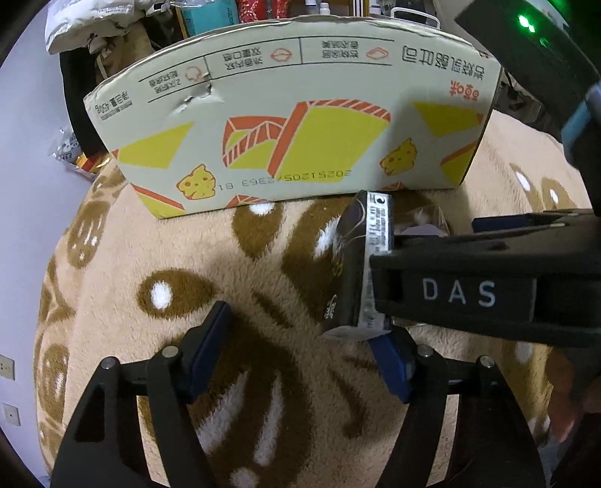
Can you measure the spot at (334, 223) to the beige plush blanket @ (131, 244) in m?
0.162
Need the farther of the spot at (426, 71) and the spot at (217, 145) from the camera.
spot at (217, 145)
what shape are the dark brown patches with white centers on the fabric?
They're roundish ovals.
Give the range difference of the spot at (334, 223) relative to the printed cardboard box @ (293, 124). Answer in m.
0.044
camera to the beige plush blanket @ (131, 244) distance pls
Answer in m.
0.156
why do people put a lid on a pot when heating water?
A lid keeps heat and steam in, so the water boils faster.
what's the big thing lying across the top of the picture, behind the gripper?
It's a white cardboard carton with yellow and orange printing, turned upside down.
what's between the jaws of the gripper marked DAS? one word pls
Box
